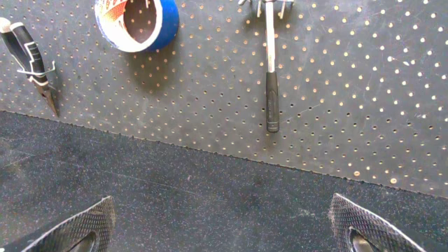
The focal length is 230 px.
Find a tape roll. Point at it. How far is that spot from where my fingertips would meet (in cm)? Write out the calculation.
Where the fingertips would meet: at (223, 198), depth ~ 9.9 cm
Tape roll: at (137, 22), depth ~ 32.9 cm
Forward = object depth - fingertip depth = 32.9 - 9.9 = 23.0 cm
Right of the fingertips ~ -12.3 cm
Down from the fingertips ~ -18.4 cm
Total distance = sqrt(forward**2 + right**2 + down**2) = sqrt(23.0**2 + (-12.3)**2 + (-18.4)**2) = 31.9 cm
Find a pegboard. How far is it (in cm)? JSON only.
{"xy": [178, 95], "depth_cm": 36.2}
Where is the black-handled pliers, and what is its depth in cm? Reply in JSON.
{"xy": [19, 41], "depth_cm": 32.7}
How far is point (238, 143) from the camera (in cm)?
37.3
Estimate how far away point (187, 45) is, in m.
0.326
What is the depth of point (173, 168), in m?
0.350
